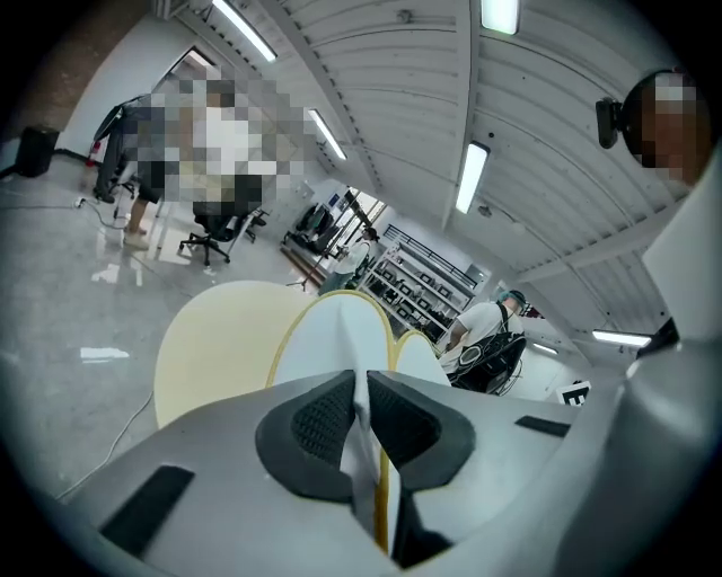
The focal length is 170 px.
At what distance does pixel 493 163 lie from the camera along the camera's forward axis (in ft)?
4.531

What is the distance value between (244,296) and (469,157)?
79.82 inches

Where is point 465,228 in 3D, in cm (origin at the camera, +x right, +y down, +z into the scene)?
(195.2, -114.1, 293.1)

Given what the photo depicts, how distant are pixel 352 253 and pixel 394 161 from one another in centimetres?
185.3

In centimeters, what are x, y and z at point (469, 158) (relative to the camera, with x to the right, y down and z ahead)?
(100.7, -123.0, 124.9)

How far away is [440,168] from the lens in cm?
204.3

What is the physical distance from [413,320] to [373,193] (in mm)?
3205

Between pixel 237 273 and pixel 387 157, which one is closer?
pixel 237 273

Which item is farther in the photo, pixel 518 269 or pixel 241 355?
pixel 518 269

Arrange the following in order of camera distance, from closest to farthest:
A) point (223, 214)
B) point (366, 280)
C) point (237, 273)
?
point (223, 214) → point (237, 273) → point (366, 280)

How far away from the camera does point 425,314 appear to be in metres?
2.998

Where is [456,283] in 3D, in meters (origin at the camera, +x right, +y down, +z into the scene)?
(1.689, -0.071, 2.917)

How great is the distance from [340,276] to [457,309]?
2130 mm

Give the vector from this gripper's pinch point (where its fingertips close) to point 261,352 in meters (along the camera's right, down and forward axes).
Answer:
(-0.278, 0.118, 0.288)

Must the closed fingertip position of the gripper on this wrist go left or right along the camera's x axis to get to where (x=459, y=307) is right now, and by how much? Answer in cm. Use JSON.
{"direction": "right", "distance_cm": 174.5}

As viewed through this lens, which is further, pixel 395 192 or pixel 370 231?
pixel 395 192

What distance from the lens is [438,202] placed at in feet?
9.412

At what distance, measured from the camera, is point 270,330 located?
0.489m

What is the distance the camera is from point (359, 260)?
98.48 inches

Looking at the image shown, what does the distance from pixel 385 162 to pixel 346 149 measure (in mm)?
899

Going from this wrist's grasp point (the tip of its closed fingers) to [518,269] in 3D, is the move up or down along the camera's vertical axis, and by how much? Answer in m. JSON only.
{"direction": "up", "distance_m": 0.385}

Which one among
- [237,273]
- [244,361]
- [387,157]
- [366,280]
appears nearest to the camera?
[244,361]

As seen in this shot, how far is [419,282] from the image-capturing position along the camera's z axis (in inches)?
124.27

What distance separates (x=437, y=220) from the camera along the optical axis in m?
3.448

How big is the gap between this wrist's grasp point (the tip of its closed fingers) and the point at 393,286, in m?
3.213

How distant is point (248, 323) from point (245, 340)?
2.82 inches

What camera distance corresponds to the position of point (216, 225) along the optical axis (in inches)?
56.22
